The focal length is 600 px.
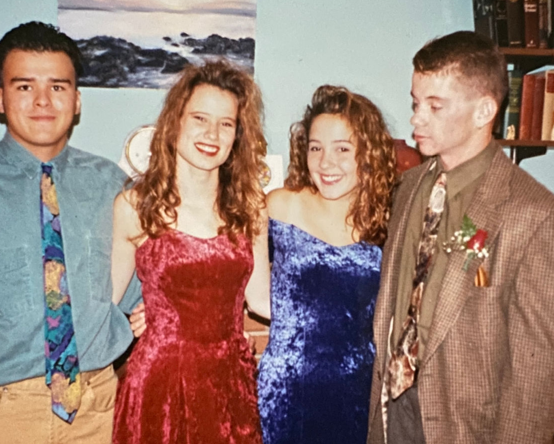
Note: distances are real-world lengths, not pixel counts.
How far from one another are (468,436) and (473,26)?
6.27 ft

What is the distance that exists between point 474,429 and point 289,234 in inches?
31.5

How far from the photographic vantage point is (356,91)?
270cm

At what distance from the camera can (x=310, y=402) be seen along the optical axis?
1.91 meters

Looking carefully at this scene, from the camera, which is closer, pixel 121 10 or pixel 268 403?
pixel 268 403

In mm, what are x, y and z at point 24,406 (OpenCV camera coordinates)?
(-718, 525, 1702)

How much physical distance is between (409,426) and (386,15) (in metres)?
1.81

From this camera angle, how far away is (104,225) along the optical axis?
73.9 inches

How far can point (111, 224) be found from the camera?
74.9 inches

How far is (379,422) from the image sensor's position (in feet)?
6.08

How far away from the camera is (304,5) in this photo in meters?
2.64

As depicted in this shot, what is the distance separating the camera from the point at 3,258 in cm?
172

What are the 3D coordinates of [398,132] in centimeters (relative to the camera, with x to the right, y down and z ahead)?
(56, -41, 275)

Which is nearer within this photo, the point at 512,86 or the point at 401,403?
the point at 401,403

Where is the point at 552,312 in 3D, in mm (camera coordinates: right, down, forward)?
(677, 221, 1487)

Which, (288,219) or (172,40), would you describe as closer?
(288,219)

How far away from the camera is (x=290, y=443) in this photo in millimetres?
1911

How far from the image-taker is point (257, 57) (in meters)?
2.63

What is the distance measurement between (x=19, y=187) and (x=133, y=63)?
944 millimetres

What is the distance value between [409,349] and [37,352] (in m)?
1.07

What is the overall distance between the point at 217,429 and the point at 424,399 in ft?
2.00
